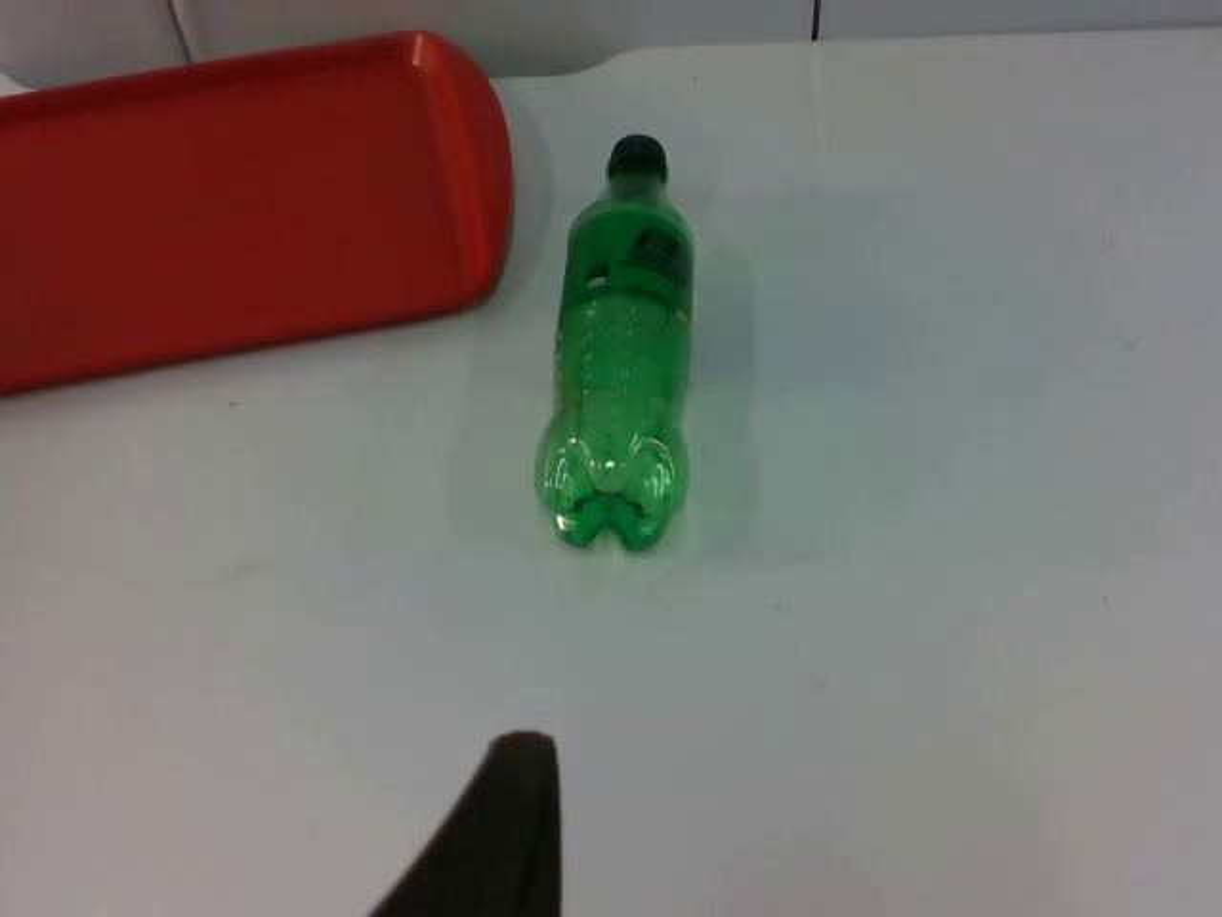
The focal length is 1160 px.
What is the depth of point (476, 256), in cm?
59.7
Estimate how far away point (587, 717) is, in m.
0.44
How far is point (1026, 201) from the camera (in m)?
0.62
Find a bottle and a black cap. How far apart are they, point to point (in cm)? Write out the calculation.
Bottle: at (613, 453), depth ≈ 45.4 cm
Black cap: at (638, 153), depth ≈ 59.5 cm
Difference across the image ≈ 15.8 cm
Depth difference = 59.5 - 45.4 = 14.1 cm
Total distance = √(difference across the image² + depth difference²) = √(15.8² + 14.1²) = 21.2 cm
